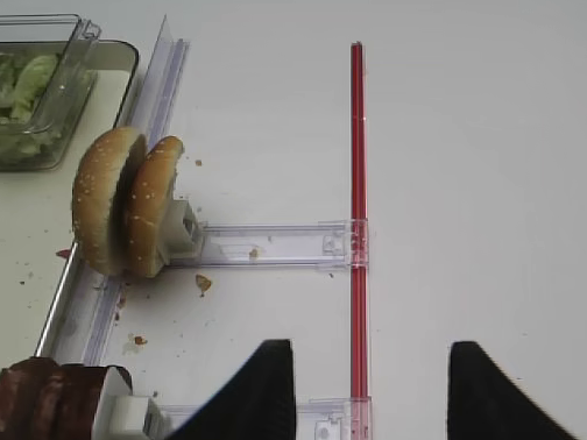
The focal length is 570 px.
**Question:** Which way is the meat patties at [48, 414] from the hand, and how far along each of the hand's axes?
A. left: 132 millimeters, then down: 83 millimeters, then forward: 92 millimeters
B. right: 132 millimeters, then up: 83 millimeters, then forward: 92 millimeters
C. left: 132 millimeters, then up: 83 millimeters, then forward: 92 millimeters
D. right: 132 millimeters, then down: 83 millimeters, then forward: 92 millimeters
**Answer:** A

